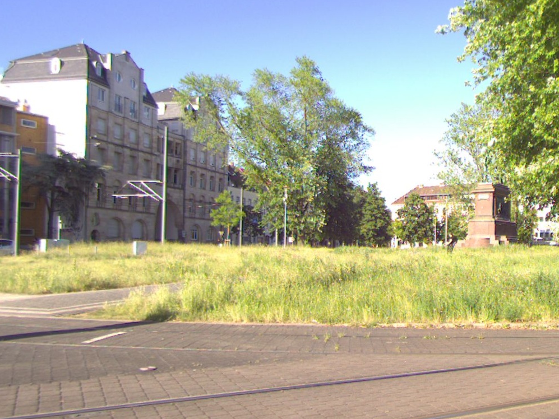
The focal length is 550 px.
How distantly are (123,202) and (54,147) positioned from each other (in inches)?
397

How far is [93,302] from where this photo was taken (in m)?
12.0

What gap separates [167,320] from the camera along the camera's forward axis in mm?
9864

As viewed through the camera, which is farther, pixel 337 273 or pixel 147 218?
pixel 147 218

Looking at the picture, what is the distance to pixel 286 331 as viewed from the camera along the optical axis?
8.73 meters

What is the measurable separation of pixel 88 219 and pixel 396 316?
66.6m

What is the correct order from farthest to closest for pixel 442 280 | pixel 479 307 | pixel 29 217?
pixel 29 217
pixel 442 280
pixel 479 307

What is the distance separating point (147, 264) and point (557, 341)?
538 inches

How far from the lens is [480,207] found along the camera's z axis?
47.0 meters

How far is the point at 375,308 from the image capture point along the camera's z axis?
10.00 m

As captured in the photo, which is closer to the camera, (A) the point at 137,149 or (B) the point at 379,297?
(B) the point at 379,297

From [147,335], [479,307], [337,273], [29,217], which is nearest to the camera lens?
[147,335]

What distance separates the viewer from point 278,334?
8.40m

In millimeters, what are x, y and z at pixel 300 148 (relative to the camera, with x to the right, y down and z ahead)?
(2445, -6311, 60590)

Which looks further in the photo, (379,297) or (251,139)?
(251,139)

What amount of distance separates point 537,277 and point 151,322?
7.86 meters

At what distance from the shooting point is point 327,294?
11.1 meters

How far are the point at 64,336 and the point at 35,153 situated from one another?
6083 centimetres

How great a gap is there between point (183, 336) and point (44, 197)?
6385 cm

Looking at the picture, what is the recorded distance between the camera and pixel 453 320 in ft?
31.1

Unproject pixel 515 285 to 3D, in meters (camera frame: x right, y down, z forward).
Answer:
(5.03, 1.55, 11.11)

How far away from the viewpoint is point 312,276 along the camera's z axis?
12.9 m

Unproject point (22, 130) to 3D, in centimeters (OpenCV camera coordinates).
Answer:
(-2932, -861, 7157)
